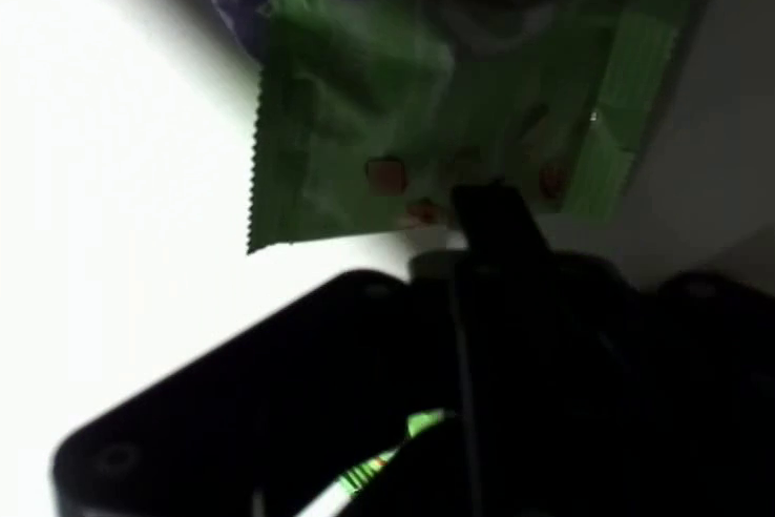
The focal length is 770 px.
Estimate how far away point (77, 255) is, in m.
0.23
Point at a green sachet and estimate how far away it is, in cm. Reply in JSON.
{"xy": [446, 79], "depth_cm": 16.4}
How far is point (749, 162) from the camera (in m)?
0.22
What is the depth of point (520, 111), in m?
0.19
